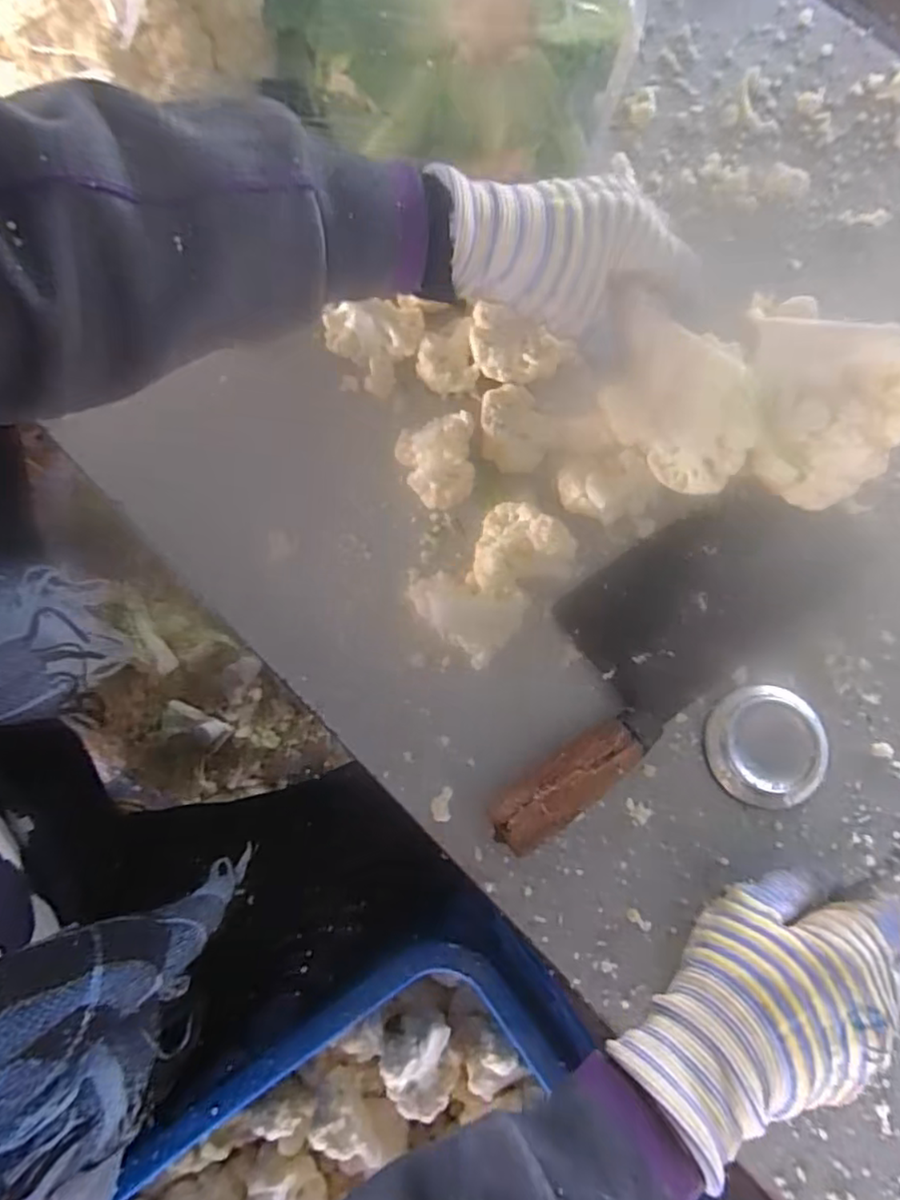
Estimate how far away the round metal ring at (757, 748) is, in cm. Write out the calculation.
Edges: (702, 747), (829, 747)
Real size ≈ 6.7 cm
Apparent size = 829 - 702 = 127 px
Focal length ≈ 640 px
Distance from the camera = focal length · real size / apparent size = 640 · 6.7 / 127 = 33.8 cm
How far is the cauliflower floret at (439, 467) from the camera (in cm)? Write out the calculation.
Edges: (446, 414), (445, 511)
Real size ≈ 5.5 cm
Apparent size = √((446 - 445)² + (511 - 414)²) = 97 px
Distance from the camera = focal length · real size / apparent size = 640 · 5.5 / 97 = 36.3 cm
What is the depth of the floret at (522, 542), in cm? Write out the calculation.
Edges: (474, 548), (577, 548)
Real size ≈ 5.6 cm
Apparent size = 577 - 474 = 103 px
Distance from the camera = focal length · real size / apparent size = 640 · 5.6 / 103 = 34.8 cm
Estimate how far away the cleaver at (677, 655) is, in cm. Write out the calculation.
Edges: (492, 830), (869, 528)
Real size ≈ 25.8 cm
Apparent size = √((869 - 492)² + (830 - 528)²) = 483 px
Distance from the camera = focal length · real size / apparent size = 640 · 25.8 / 483 = 34.2 cm
